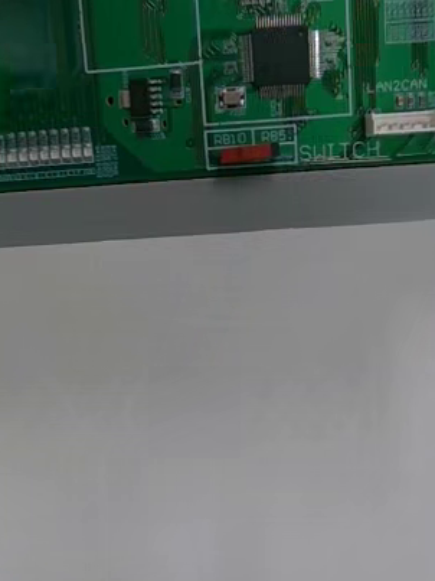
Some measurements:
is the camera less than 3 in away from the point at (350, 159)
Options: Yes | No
No
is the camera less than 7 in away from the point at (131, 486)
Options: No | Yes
No
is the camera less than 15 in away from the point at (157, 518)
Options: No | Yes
Yes
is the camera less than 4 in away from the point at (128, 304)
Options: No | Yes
No
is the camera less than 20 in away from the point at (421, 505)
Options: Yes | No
Yes
